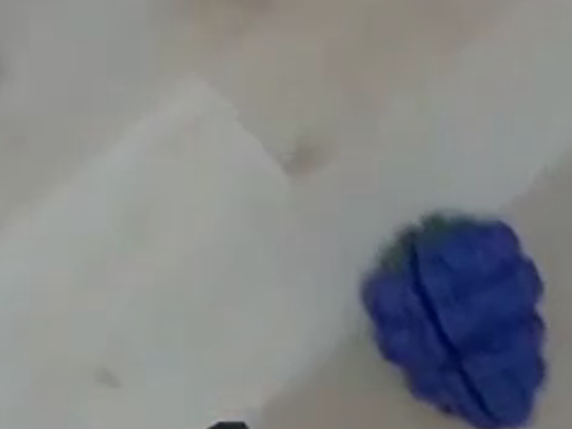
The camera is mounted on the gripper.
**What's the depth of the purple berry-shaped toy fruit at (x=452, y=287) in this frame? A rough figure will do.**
Approx. 20 cm.

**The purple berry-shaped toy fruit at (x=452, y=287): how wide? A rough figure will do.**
Approx. 5 cm.

